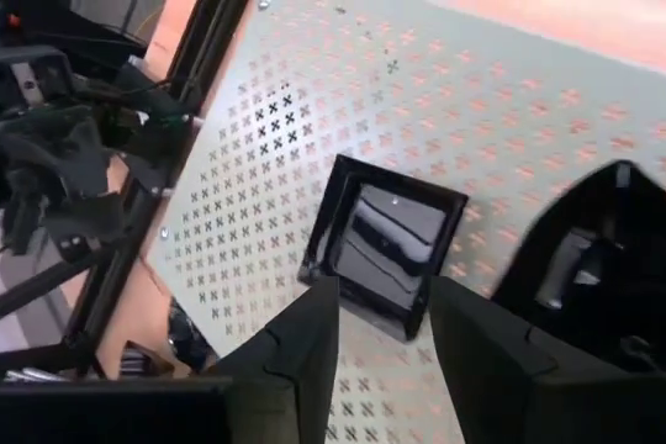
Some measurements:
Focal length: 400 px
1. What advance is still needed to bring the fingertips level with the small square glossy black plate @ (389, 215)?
That'd be 68 mm.
